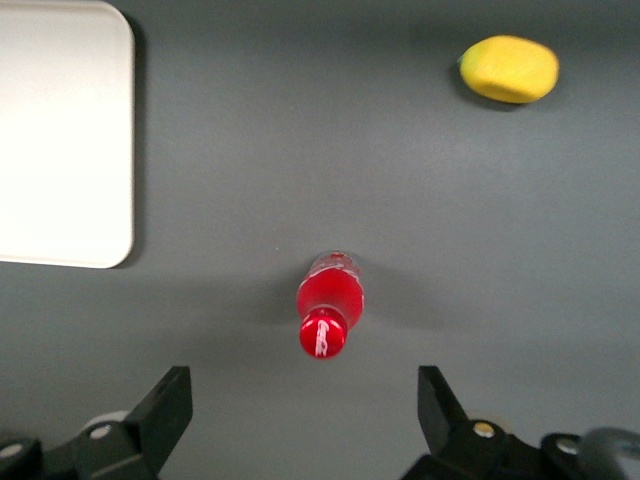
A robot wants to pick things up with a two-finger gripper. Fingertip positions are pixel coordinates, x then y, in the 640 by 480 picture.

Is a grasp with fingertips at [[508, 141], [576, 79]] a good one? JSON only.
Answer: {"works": false, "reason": "slips"}

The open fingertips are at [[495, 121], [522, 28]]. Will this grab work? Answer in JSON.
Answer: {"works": true}

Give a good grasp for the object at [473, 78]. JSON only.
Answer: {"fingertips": [[500, 122], [509, 25]]}

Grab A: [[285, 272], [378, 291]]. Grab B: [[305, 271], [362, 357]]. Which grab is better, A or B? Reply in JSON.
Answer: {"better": "B", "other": "slips"}

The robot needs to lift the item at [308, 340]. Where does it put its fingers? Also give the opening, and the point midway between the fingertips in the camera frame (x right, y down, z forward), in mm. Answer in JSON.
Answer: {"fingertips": [[282, 294], [372, 331]], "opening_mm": 63, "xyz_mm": [2, 47, 252]}

